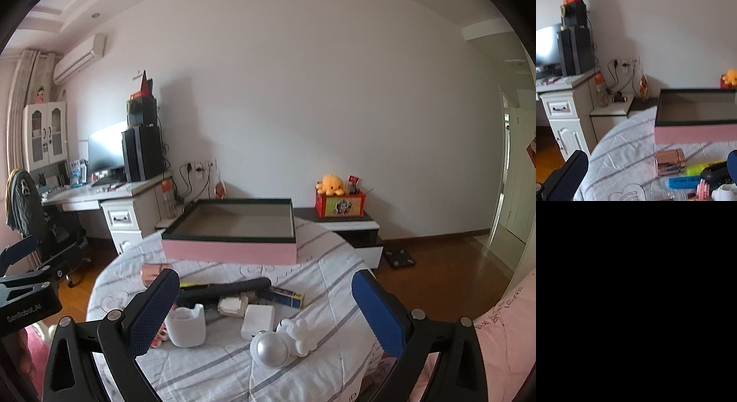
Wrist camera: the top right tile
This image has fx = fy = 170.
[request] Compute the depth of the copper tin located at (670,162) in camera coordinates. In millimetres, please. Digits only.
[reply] 281
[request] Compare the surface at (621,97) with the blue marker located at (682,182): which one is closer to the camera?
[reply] blue marker located at (682,182)
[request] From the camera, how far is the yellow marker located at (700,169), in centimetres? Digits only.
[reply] 27.1
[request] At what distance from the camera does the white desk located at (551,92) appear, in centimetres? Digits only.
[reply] 106.7
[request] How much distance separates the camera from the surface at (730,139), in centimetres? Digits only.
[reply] 34.7
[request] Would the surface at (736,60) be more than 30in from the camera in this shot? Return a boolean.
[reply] true
